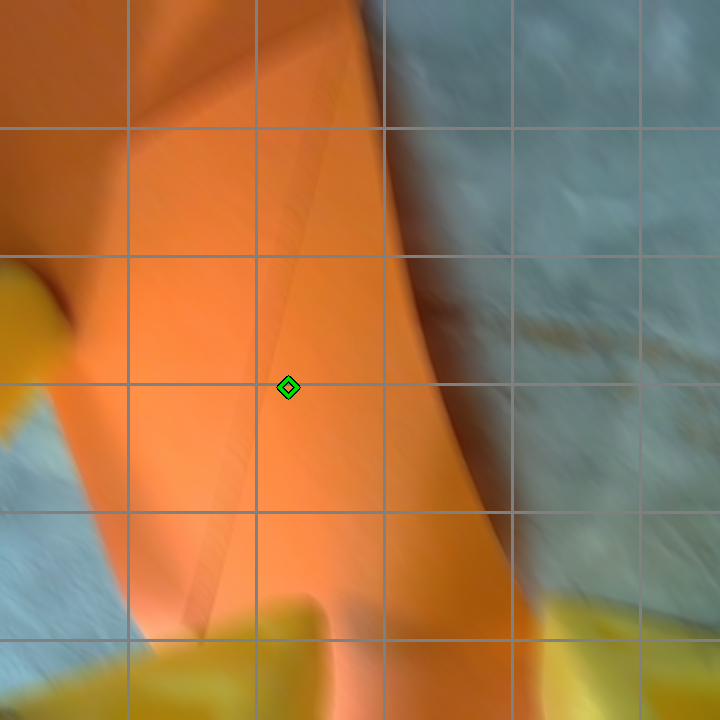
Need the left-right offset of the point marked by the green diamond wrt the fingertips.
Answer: left 0.8 inches
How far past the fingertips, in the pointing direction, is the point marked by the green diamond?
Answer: 0.8 inches
